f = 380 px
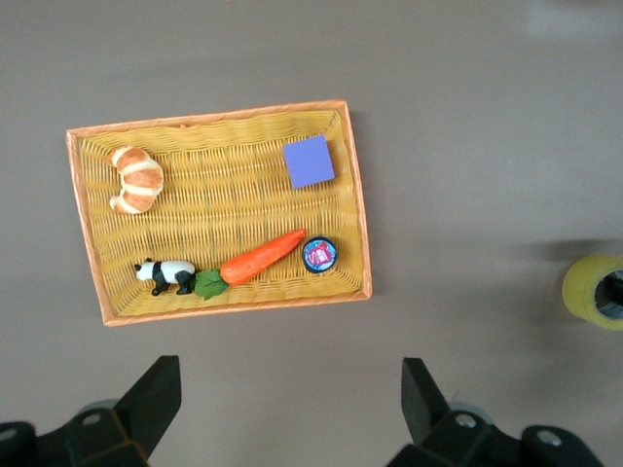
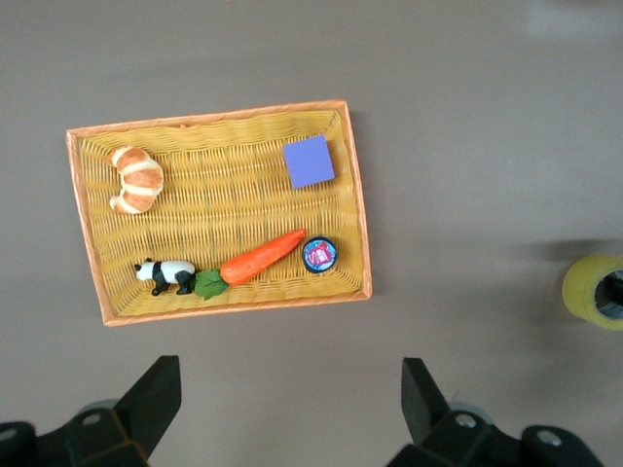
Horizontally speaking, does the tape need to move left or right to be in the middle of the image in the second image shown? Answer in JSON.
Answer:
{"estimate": "left"}
